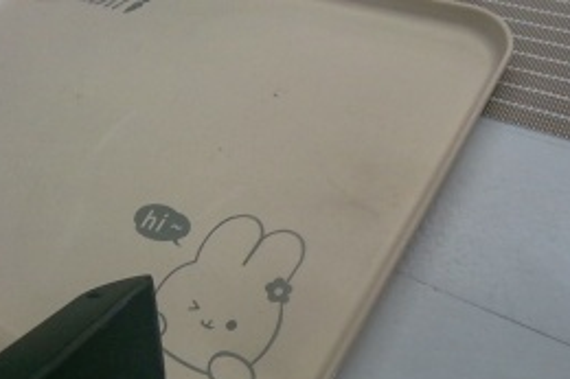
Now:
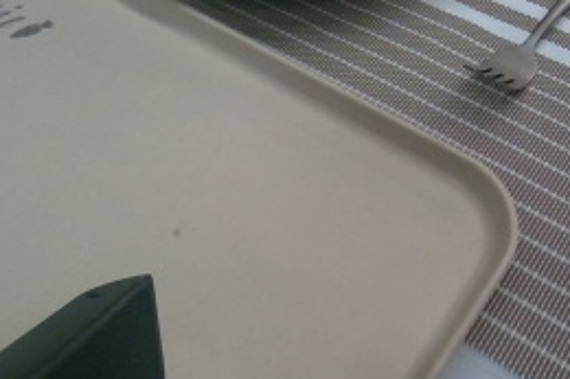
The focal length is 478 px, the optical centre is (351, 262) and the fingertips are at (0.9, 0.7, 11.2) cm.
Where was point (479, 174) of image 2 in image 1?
[476, 13]
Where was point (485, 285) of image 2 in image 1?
[489, 83]
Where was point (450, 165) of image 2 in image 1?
[456, 16]
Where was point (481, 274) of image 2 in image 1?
[488, 77]
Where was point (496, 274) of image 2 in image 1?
[496, 74]
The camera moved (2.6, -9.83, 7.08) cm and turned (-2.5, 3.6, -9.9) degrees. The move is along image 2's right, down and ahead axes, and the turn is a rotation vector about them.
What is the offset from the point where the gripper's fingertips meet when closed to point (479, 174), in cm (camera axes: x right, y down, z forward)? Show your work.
Same point in image 1: (476, 13)
Lens distortion: small
Corrected for the turn = (476, 13) rotated by (2.5, -3.6, 9.9) degrees = (490, 14)
Shift in y = 14 - 174 = -160 px
Pixels from centre = 14 - 262 = -248 px
Depth = (focal length * move down - pixels from centre * move ahead) / shift = (478 * (-9.83) - (-248) * 7.08) / (-160) = (-4698.74 - (-1755.84)) / (-160) = -2942.9 / (-160) = 18.4 cm
Right of the camera = (x - centre x) * depth / focal length = (479 - 351) * 18.4 / 478 = 4.9 cm
Down from the camera = (y - centre y) * depth / focal length = (174 - 262) * 18.4 / 478 = -3.4 cm
Offset = (right, down, depth) - fingertips = (4.9, -3.4, 18.4) - (0.9, 0.7, 11.2) = (4.0, -4.1, 7.2) cm
Between the fingers? no
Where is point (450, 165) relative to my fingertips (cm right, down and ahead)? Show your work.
Same point in image 1: (456, 16)
Lens distortion: small
Corrected for the turn = (456, 16) rotated by (2.5, -3.6, 9.9) degrees = (470, 12)
Shift in y = 12 - 165 = -153 px
Pixels from centre = 12 - 262 = -250 px
Depth = (focal length * move down - pixels from centre * move ahead) / shift = (478 * (-9.83) - (-250) * 7.08) / (-153) = (-4698.74 - (-1770)) / (-153) = -2928.74 / (-153) = 19.1 cm
Right of the camera = (x - centre x) * depth / focal length = (450 - 351) * 19.1 / 478 = 4.0 cm
Down from the camera = (y - centre y) * depth / focal length = (165 - 262) * 19.1 / 478 = -3.9 cm
Offset = (right, down, depth) - fingertips = (4.0, -3.9, 19.1) - (0.9, 0.7, 11.2) = (3.1, -4.6, 7.9) cm
Between the fingers? no
